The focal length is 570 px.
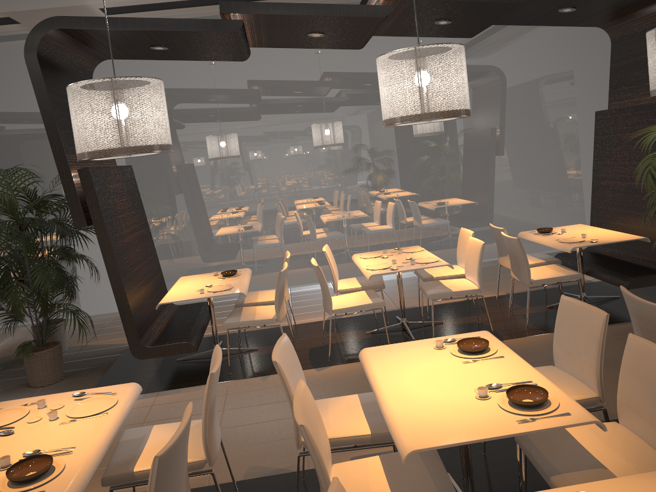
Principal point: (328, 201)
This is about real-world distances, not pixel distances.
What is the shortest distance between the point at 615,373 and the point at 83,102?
13.7 feet

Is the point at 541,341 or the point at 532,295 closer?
the point at 541,341

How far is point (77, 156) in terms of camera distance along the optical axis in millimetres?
3739

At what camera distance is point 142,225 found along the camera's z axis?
19.2 ft

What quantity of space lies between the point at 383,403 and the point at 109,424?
50.1 inches

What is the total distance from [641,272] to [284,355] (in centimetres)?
395

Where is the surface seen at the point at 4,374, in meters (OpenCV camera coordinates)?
(-3.31, 1.77, 5.80)

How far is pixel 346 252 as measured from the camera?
794cm

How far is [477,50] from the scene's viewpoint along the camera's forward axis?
7.91 m

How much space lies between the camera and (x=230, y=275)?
5759mm

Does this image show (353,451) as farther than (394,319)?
No

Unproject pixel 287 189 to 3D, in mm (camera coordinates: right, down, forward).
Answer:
(-552, -158, 7807)

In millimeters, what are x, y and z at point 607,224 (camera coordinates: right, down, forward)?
(3073, 254, 6223)

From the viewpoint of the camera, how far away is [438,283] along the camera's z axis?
5527 millimetres

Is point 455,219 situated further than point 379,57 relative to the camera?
Yes

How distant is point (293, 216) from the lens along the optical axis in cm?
784

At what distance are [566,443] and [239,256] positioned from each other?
19.0 ft

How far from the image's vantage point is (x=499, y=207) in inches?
319

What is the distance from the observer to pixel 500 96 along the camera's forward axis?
7984 mm

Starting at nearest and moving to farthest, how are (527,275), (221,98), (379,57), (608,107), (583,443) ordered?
(583,443), (379,57), (527,275), (608,107), (221,98)

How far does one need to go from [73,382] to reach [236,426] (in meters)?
2.16

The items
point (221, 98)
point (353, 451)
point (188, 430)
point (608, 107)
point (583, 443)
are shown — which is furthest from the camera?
point (221, 98)

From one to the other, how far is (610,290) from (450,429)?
4.80 metres
